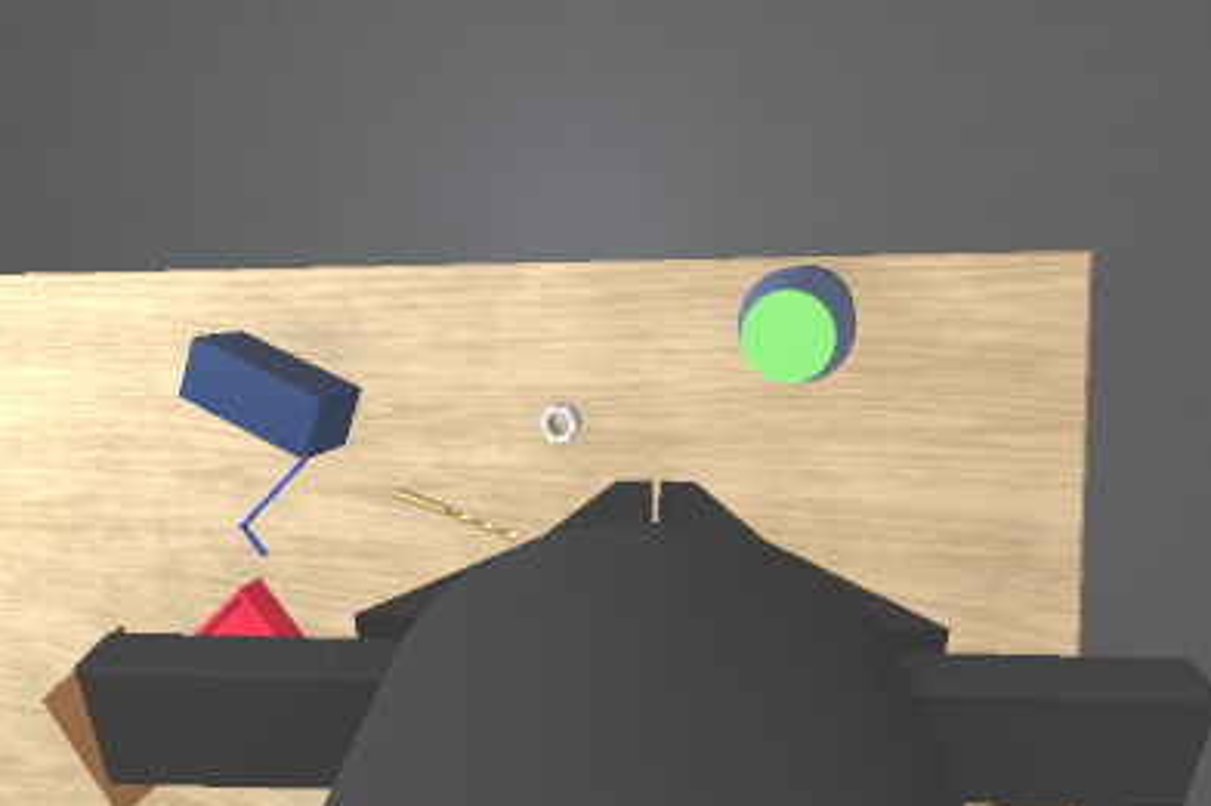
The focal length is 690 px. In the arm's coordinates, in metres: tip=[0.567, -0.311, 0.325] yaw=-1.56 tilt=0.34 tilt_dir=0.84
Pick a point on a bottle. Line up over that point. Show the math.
Bottle: at (798, 325)
Going straight down, the gripper lands at: (778, 343)
Offset right in the picture ≈ 0.018 m
Offset up in the picture ≈ 0.022 m
Picture right, in the arm's axes = (cos(yaw), sin(yaw)) = (cos(-1.56), sin(-1.56)) = (0.011, -1.000)
Picture up, in the arm's axes = (-sin(yaw), cos(yaw)) = (1.000, 0.011)
Move = offset right × picture right + offset up × picture up = 0.018 × (0.011, -1.000) + 0.022 × (1.000, 0.011) = (0.022, -0.018) m
Goal = tip + move = (0.567, -0.311) + (0.022, -0.018) = (0.589, -0.329) m
Length of the move = √(0.022² + (-0.018)²) = 0.028 m
Lined up before the move (within 0.02 m)? 0.028 ≥ 0.02, so no
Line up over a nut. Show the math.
Nut: at (551, 421)
Going straight down, the gripper lands at: (778, 343)
Offset right in the picture ≈ -0.124 m
Offset up in the picture ≈ -0.051 m
Picture right, in the arm's axes = (cos(yaw), sin(yaw)) = (cos(-1.56), sin(-1.56)) = (0.011, -1.000)
Picture up, in the arm's axes = (-sin(yaw), cos(yaw)) = (1.000, 0.011)
Move = offset right × picture right + offset up × picture up = -0.124 × (0.011, -1.000) + (-0.051) × (1.000, 0.011) = (-0.052, 0.123) m
Goal = tip + move = (0.567, -0.311) + (-0.052, 0.123) = (0.515, -0.188) m
Length of the move = √((-0.052)² + 0.123²) = 0.134 m
Lined up before the move (within 0.02 m)? 0.134 ≥ 0.02, so no
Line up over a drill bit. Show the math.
Drill bit: at (452, 514)
Going straight down, the gripper lands at: (778, 343)
Offset right in the picture ≈ -0.185 m
Offset up in the picture ≈ -0.111 m
Picture right, in the arm's axes = (cos(yaw), sin(yaw)) = (cos(-1.56), sin(-1.56)) = (0.011, -1.000)
Picture up, in the arm's axes = (-sin(yaw), cos(yaw)) = (1.000, 0.011)
Move = offset right × picture right + offset up × picture up = -0.185 × (0.011, -1.000) + (-0.111) × (1.000, 0.011) = (-0.113, 0.184) m
Goal = tip + move = (0.567, -0.311) + (-0.113, 0.184) = (0.454, -0.127) m
Length of the move = √((-0.113)² + 0.184²) = 0.216 m
Lined up before the move (within 0.02 m)? 0.216 ≥ 0.02, so no
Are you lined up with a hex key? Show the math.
Hex key: at (264, 504)
Going straight down, the gripper lands at: (778, 343)
Offset right in the picture ≈ -0.322 m
Offset up in the picture ≈ -0.122 m
Picture right, in the arm's axes = (cos(yaw), sin(yaw)) = (cos(-1.56), sin(-1.56)) = (0.011, -1.000)
Picture up, in the arm's axes = (-sin(yaw), cos(yaw)) = (1.000, 0.011)
Move = offset right × picture right + offset up × picture up = -0.322 × (0.011, -1.000) + (-0.122) × (1.000, 0.011) = (-0.126, 0.321) m
Goal = tip + move = (0.567, -0.311) + (-0.126, 0.321) = (0.441, 0.010) m
Length of the move = √((-0.126)² + 0.321²) = 0.345 m
Lined up (within 0.02 m)? 0.345 ≥ 0.02, so no
